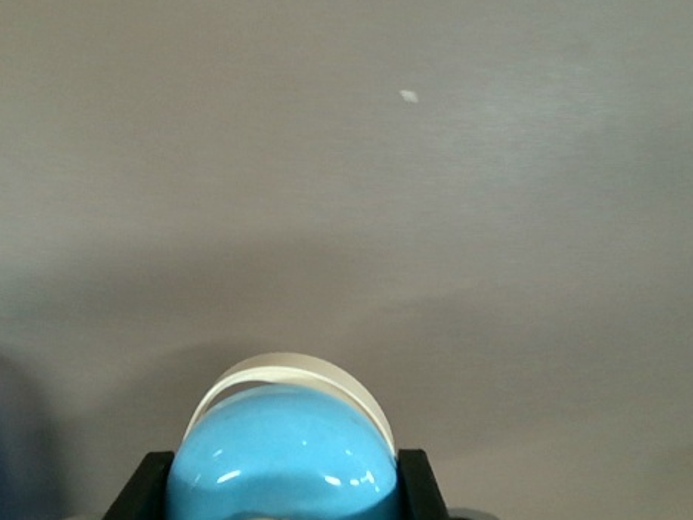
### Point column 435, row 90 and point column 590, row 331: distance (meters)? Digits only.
0.116

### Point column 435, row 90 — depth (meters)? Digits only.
0.227

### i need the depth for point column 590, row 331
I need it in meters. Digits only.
0.237

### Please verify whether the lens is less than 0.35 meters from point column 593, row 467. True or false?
True

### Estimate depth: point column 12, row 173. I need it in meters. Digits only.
0.219

